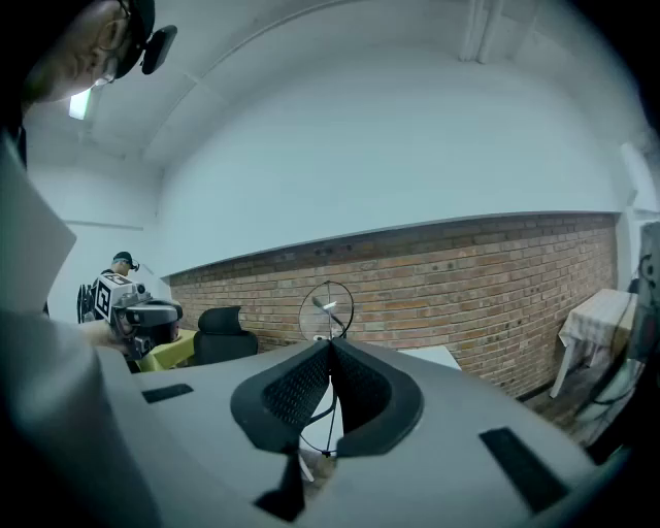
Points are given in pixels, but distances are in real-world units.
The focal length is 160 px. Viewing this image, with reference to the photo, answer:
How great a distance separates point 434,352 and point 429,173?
0.918 meters

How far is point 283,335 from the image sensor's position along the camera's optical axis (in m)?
1.018

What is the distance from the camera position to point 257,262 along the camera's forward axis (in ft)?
3.550

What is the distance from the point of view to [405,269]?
788mm

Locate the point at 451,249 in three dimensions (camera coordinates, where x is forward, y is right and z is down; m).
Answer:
(0.711, 0.643, -0.073)

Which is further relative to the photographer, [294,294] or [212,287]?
[212,287]

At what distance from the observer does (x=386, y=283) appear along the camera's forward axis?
819 mm

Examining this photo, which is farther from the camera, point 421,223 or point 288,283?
point 288,283

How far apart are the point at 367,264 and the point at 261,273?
0.745 meters

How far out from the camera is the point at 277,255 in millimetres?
1024

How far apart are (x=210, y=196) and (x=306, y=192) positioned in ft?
3.039

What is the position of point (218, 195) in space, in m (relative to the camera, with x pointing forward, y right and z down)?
(1.019, -0.897, -0.535)

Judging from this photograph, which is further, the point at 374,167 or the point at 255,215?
the point at 255,215

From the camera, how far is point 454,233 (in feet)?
2.309

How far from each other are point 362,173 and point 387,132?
29.3 centimetres

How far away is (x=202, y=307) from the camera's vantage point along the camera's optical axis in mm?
1333

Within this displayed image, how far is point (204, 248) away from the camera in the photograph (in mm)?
1069

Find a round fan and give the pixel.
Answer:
(327, 308)
